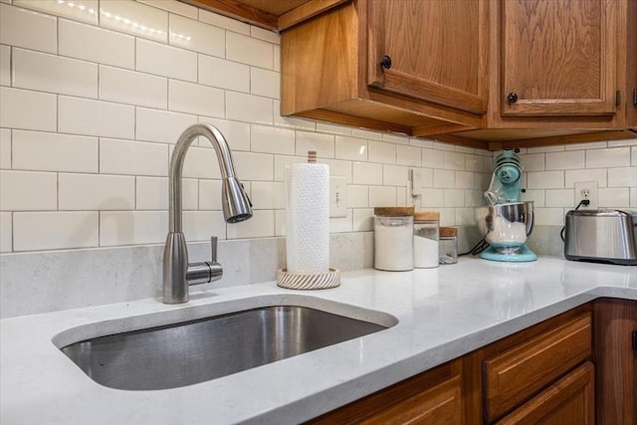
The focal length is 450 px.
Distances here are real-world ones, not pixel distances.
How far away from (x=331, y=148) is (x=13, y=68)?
824 millimetres

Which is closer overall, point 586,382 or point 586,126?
point 586,382

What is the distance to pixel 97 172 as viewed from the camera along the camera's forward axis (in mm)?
947

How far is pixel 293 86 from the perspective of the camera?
4.12ft

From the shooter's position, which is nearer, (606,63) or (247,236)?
(247,236)

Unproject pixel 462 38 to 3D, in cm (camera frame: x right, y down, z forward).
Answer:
(44, -53, 138)

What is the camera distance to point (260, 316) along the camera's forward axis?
1.07 metres

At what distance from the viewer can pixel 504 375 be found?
873mm

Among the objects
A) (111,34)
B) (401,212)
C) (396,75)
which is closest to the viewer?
(111,34)

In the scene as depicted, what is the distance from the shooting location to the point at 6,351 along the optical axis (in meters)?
0.68

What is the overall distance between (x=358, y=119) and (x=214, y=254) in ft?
2.19

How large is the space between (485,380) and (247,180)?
0.73 metres

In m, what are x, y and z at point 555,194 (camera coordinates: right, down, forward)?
(1.01, -0.08, 1.93)

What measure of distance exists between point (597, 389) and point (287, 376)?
1063 millimetres

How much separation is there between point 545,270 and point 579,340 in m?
0.39

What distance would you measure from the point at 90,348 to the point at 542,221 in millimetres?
1806

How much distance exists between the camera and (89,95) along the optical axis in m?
0.94

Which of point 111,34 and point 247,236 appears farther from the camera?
point 247,236

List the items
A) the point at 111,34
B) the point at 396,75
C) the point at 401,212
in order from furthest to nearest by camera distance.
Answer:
the point at 401,212 > the point at 396,75 > the point at 111,34

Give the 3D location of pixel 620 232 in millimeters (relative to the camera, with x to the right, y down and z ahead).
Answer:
(1031, 68, 1551)

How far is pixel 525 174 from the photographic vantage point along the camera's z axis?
2.03 metres

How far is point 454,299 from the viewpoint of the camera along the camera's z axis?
1.03 metres

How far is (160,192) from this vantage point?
1036 mm
